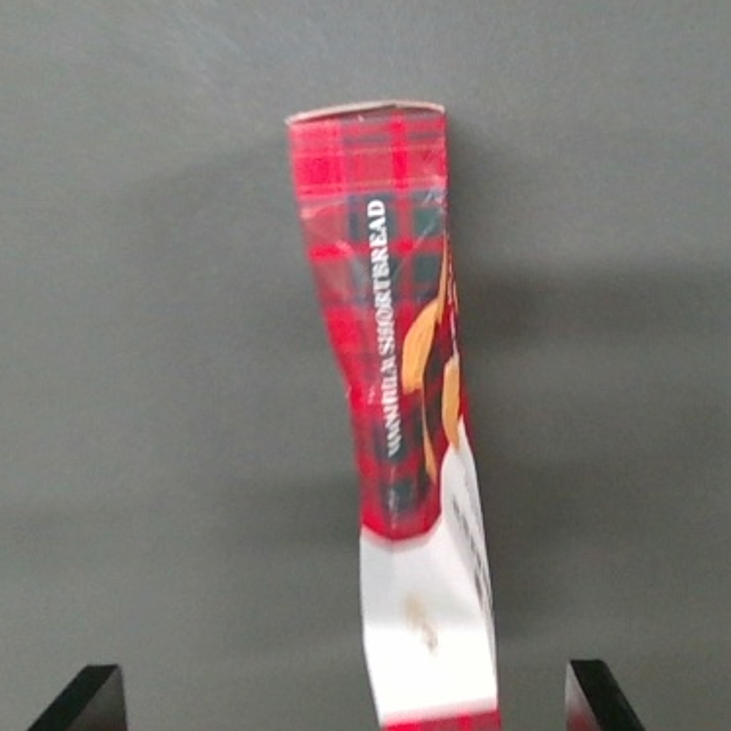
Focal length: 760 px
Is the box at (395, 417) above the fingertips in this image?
Yes.
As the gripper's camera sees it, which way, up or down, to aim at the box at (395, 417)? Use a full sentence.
Pointing the TCP at the box at (395, 417) means moving it in the image up.
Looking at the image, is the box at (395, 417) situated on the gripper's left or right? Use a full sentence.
The box at (395, 417) is positioned to the gripper's right.
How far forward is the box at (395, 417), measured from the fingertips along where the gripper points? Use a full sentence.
The gripper's remaining advance to be level with the box at (395, 417) is 6.6 cm.
